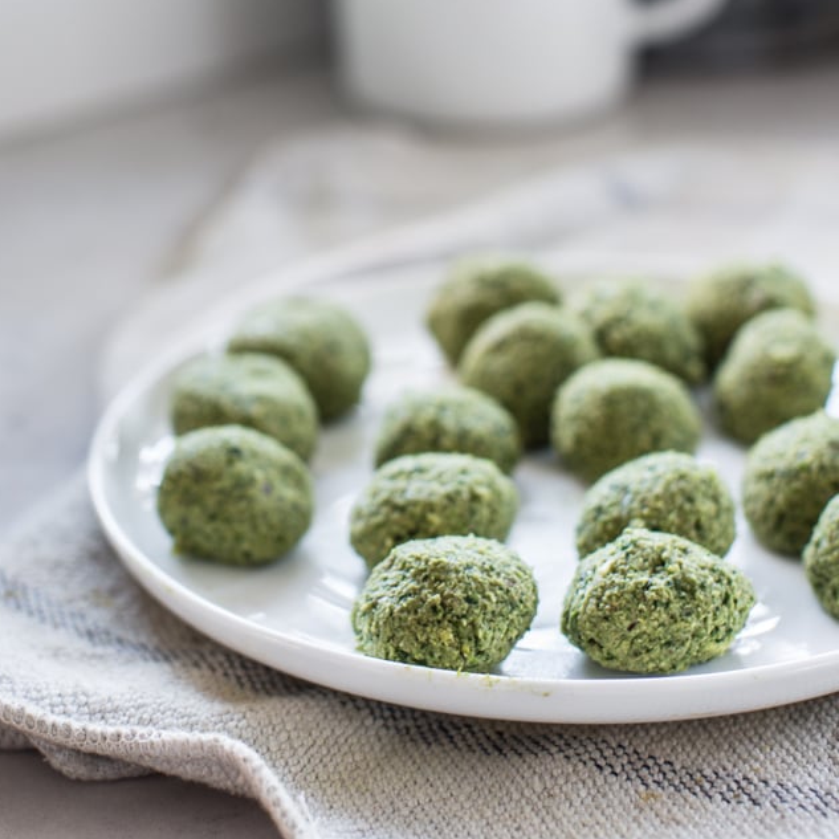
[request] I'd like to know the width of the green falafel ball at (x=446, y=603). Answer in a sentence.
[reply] A gripper closing on the green falafel ball at (x=446, y=603) needs an opening of about 3.6 cm.
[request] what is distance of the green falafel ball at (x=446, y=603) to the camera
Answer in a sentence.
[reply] In this image, the depth of the green falafel ball at (x=446, y=603) is roughly 52.1 cm.
